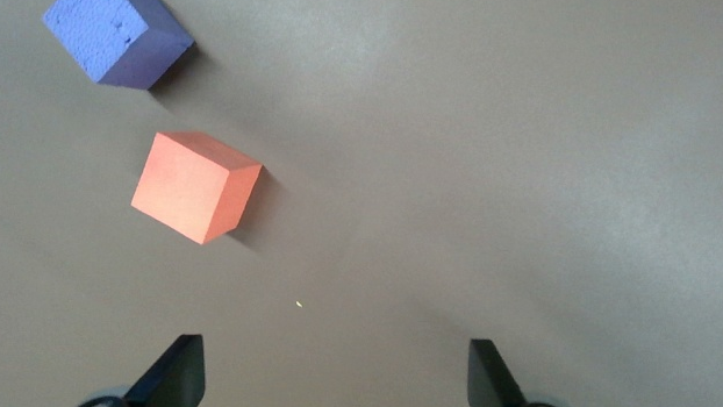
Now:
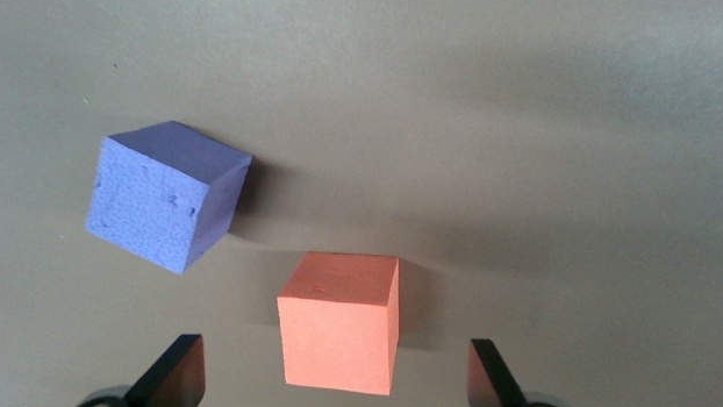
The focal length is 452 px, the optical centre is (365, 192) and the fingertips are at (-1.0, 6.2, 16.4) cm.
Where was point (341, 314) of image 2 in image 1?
[196, 164]
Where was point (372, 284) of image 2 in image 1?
[231, 162]
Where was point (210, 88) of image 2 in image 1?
out of view
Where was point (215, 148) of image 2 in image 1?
[170, 19]
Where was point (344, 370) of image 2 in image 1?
[178, 210]
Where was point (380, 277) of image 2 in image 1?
[240, 163]
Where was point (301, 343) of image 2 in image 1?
[157, 175]
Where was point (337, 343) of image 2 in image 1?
[182, 186]
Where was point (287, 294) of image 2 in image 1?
[166, 135]
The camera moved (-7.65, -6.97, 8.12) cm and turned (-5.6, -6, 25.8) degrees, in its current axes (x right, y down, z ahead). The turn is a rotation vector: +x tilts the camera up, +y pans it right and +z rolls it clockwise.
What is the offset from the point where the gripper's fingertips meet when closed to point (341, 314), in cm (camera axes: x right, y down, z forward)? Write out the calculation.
Same point in image 1: (196, 164)
Lens distortion: small
Without the rotation = (196, 164) rotated by (5.6, 6, -25.8) degrees = (241, 187)
Disparity in y = 187 − 314 = -127 px
Pixels from centre = 187 − 192 = -5 px
Depth = (focal length × move down − pixels from centre × move ahead) ÷ disparity = (452 × (-6.97) − (-5) × 8.12) ÷ (-127) = (-3150.44 − (-40.6)) ÷ (-127) = -3109.84 ÷ (-127) = 24.5 cm
Right of the camera = (x − centre x) × depth ÷ focal length = (341 − 365) × 24.5 ÷ 452 = -1.3 cm
Down from the camera = (y − centre y) × depth ÷ focal length = (314 − 192) × 24.5 ÷ 452 = 6.6 cm
Offset = (right, down, depth) − fingertips = (-1.3, 6.6, 24.5) − (-1.0, 6.2, 16.4) = (-0.3, 0.4, 8.1) cm
Would closing now pinch that exact spot? no
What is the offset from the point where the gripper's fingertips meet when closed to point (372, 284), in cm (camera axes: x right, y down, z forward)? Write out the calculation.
Same point in image 1: (231, 162)
Lens distortion: small
Without the rotation = (231, 162) rotated by (5.6, 6, -25.8) degrees = (270, 170)
Disparity in y = 170 − 284 = -114 px
Pixels from centre = 170 − 192 = -22 px
Depth = (focal length × move down − pixels from centre × move ahead) ÷ disparity = (452 × (-6.97) − (-22) × 8.12) ÷ (-114) = (-3150.44 − (-178.64)) ÷ (-114) = -2971.8 ÷ (-114) = 26.1 cm
Right of the camera = (x − centre x) × depth ÷ focal length = (372 − 365) × 26.1 ÷ 452 = 0.4 cm
Down from the camera = (y − centre y) × depth ÷ focal length = (284 − 192) × 26.1 ÷ 452 = 5.3 cm
Offset = (right, down, depth) − fingertips = (0.4, 5.3, 26.1) − (-1.0, 6.2, 16.4) = (1.4, -0.9, 9.7) cm
Would closing now pinch that exact spot? no
